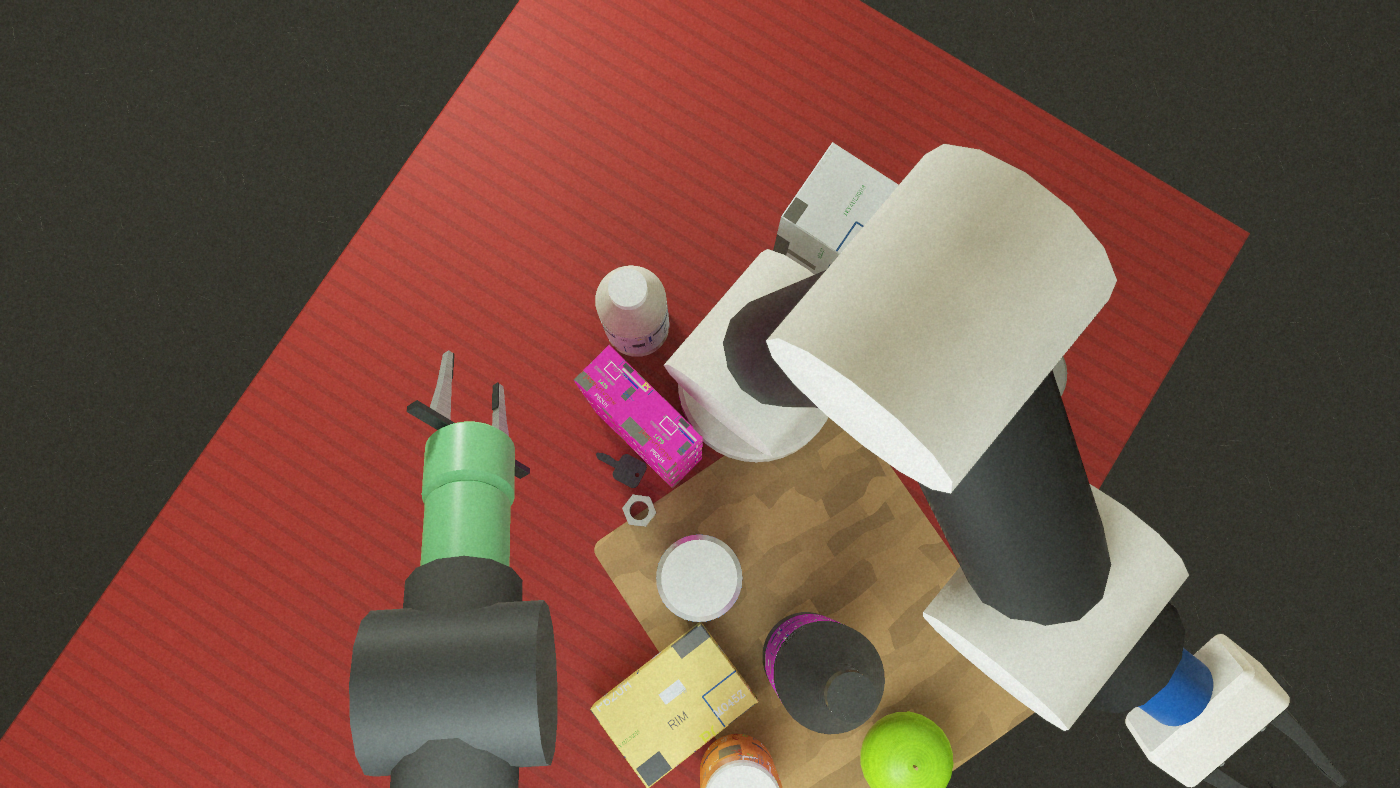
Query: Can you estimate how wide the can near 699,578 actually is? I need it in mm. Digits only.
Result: 65
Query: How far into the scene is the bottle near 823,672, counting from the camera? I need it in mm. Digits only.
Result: 759
